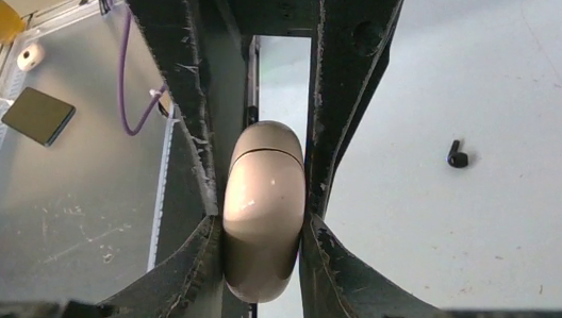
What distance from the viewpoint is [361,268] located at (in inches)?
3.82

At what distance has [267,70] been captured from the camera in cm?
58.7

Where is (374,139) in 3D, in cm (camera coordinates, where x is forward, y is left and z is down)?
(47.8, -9.6, -1.9)

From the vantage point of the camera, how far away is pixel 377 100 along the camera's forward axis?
500 mm

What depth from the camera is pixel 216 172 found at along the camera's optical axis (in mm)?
146

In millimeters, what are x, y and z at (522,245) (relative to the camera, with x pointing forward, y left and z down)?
(378, -197, 71)

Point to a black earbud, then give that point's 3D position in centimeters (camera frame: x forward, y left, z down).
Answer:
(457, 154), at (42.9, -16.3, -0.4)

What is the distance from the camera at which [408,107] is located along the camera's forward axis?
1.582 feet

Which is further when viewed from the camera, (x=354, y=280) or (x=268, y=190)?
(x=268, y=190)

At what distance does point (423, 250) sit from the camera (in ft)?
1.331

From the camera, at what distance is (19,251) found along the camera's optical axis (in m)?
0.599

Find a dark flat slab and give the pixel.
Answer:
(39, 115)

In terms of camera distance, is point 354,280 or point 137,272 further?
point 137,272

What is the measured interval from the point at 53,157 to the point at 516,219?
1.984 ft

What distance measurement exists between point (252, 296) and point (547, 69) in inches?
16.68

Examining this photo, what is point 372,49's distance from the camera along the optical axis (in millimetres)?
115

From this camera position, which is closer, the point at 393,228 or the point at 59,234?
the point at 393,228

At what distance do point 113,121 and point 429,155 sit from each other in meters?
0.440

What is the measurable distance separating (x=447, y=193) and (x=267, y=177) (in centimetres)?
33.9
